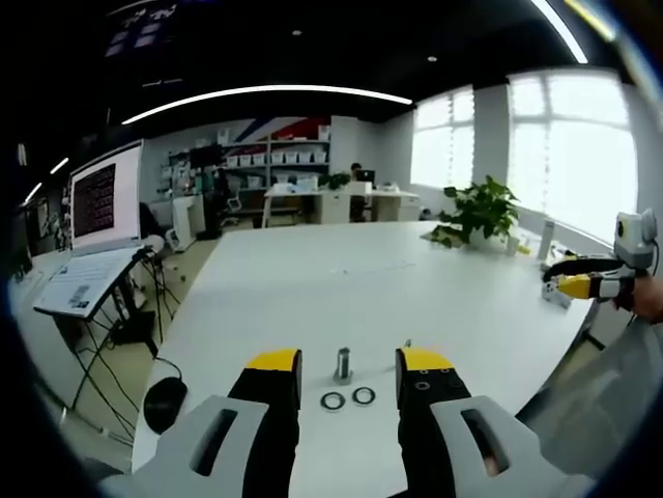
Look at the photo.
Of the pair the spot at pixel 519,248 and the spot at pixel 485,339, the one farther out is the spot at pixel 519,248.
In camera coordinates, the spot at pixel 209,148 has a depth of 2.932 meters.
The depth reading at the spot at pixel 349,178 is 3.264 meters.
